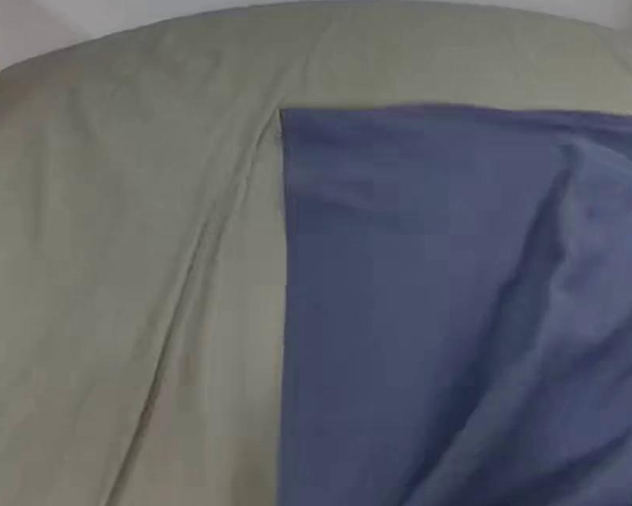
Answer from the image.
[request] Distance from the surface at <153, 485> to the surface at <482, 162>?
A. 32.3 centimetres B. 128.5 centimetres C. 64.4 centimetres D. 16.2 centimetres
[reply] A.
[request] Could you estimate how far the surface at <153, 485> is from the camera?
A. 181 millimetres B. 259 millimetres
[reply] A.
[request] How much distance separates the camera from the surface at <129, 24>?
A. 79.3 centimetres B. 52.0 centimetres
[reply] A.
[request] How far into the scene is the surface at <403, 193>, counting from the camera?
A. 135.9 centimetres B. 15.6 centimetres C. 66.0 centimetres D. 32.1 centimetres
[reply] D.
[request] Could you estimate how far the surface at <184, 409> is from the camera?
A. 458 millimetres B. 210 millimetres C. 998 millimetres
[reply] B.
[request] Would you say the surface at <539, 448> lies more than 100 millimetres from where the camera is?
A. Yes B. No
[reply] A.
